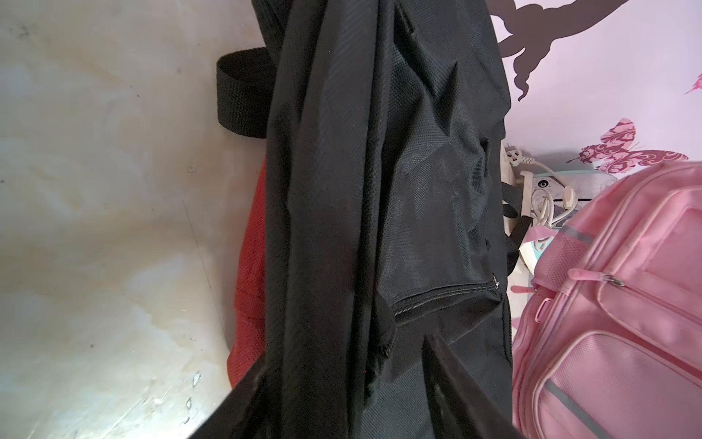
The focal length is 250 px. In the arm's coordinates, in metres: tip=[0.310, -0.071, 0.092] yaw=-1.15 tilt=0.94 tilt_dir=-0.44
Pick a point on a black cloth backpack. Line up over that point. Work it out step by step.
Black cloth backpack: pixel (420, 270)
Where the gripper would land: (260, 309)
Offset right in the image ≈ 0.068 m
Offset up in the image ≈ 0.022 m
Image right, in the arm's axes = (cos(yaw), sin(yaw)) = (cos(-1.15), sin(-1.15)) = (0.408, -0.913)
Image up, in the arm's axes = (-sin(yaw), cos(yaw)) = (0.913, 0.408)
Move = offset right * image right + offset up * image up = 0.068 * (0.408, -0.913) + 0.022 * (0.913, 0.408) = (0.048, -0.053) m
New position = tip + move = (0.310, -0.071) + (0.048, -0.053) = (0.358, -0.124) m
Distance to move = sqrt(0.048^2 + (-0.053)^2) = 0.072 m
Lined up before moving (within 0.02 m)? 0.072 >= 0.02, so no
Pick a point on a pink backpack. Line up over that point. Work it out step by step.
Pink backpack: pixel (608, 348)
Where the gripper would land: (260, 309)
Offset right in the image ≈ 0.289 m
Offset up in the image ≈ -0.065 m
Image right, in the arm's axes = (cos(yaw), sin(yaw)) = (cos(-1.15), sin(-1.15)) = (0.408, -0.913)
Image up, in the arm's axes = (-sin(yaw), cos(yaw)) = (0.913, 0.408)
Move = offset right * image right + offset up * image up = 0.289 * (0.408, -0.913) + (-0.065) * (0.913, 0.408) = (0.059, -0.290) m
New position = tip + move = (0.310, -0.071) + (0.059, -0.290) = (0.369, -0.361) m
Distance to move = sqrt(0.059^2 + (-0.290)^2) = 0.296 m
Lined up before moving (within 0.02 m)? 0.296 >= 0.02, so no
